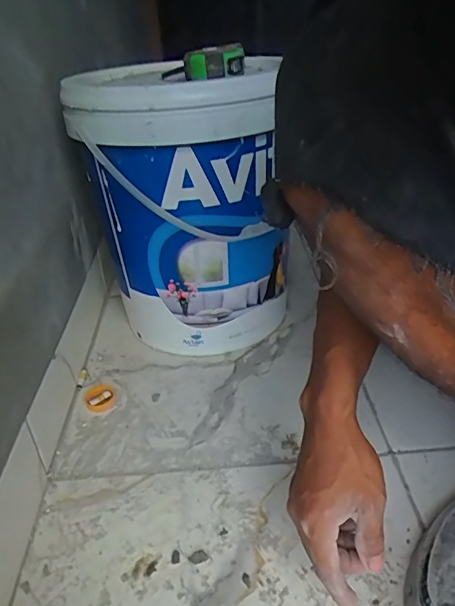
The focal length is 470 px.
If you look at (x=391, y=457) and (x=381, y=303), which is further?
(x=391, y=457)

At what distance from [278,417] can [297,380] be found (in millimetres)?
68

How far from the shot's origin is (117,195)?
583 mm

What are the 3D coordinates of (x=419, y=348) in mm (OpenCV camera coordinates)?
(122, 29, 297)

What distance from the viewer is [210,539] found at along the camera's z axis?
1.485 ft

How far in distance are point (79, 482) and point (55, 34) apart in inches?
22.47

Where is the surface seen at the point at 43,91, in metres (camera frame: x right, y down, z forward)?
(-0.244, -0.281, 0.620)

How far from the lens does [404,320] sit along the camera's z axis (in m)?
0.280

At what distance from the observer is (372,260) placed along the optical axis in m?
0.250

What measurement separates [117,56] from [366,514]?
96.7cm

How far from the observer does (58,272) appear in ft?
1.993

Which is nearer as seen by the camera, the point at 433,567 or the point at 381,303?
the point at 381,303

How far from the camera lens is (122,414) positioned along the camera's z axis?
607 mm

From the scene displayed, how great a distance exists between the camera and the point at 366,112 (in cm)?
20.3

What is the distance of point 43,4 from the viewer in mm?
576

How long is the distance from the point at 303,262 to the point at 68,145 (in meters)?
0.423

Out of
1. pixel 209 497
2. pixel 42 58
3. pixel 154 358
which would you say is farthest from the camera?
pixel 154 358

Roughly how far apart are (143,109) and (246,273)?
0.804ft

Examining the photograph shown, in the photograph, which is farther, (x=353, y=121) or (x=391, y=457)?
(x=391, y=457)

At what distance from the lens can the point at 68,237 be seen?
2.182ft

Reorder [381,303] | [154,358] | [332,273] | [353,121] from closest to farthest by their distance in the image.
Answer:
1. [353,121]
2. [332,273]
3. [381,303]
4. [154,358]

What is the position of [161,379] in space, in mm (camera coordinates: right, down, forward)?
(-93, 107, 655)

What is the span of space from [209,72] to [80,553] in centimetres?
56.0
